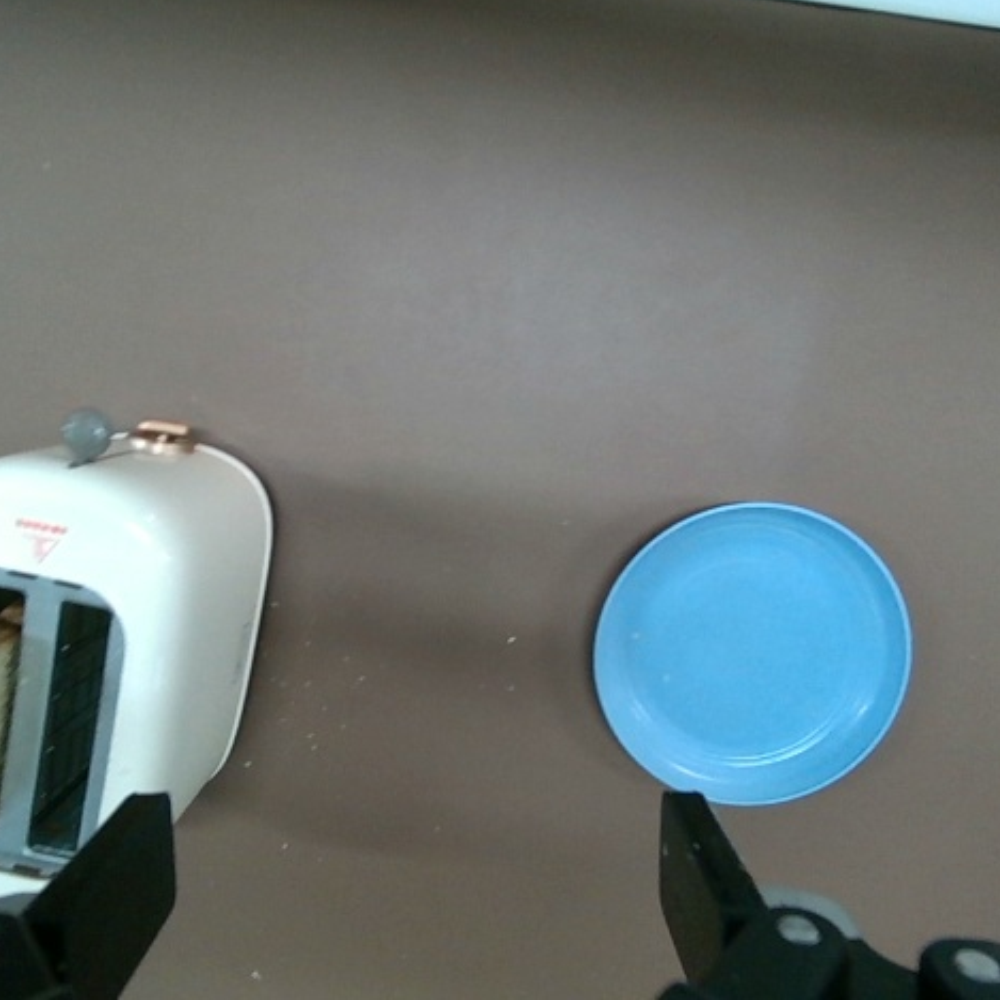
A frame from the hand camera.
Input: Does the plate at (751, 649) lie within pixel columns width / 2 to width?
Output: Yes.
Input: Before grasping, the arm should get the plate at (751, 649) into the image centre. Should the camera yaw right or left?
Output: Right.
